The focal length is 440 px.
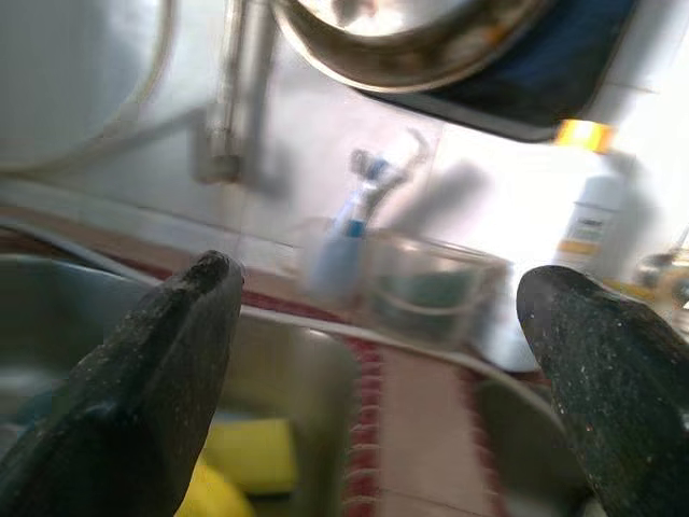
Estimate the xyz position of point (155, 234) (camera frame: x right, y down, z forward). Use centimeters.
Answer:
(-21.8, -2.2, 49.9)

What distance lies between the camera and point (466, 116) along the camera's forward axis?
0.415m

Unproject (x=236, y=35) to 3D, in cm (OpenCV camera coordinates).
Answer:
(-10.2, -20.5, 40.7)

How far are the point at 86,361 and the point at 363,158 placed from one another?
32.2 cm

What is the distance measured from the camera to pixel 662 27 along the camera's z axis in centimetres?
39.6

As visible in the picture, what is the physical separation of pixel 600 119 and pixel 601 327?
0.428 m

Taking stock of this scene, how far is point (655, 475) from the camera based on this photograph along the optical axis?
2.40 inches

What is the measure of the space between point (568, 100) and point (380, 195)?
18.3 centimetres

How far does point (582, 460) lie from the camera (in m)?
0.077

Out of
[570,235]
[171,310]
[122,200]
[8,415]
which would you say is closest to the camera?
[171,310]

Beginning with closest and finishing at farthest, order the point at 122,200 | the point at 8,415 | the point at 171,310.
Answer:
1. the point at 171,310
2. the point at 8,415
3. the point at 122,200

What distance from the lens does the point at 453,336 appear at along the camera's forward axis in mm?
379

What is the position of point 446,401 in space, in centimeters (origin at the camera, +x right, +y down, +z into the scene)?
(7.7, 11.2, 32.8)

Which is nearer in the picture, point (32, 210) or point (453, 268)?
point (453, 268)

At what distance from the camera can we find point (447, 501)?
0.237m

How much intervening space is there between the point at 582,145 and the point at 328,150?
23.5cm

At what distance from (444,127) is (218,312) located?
1.306ft

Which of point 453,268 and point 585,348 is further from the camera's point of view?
point 453,268

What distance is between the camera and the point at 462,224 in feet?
1.507

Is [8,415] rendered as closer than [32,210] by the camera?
Yes

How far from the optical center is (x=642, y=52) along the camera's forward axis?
0.403m

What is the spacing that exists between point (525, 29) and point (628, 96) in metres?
0.140

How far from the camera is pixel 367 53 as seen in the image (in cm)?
36.9
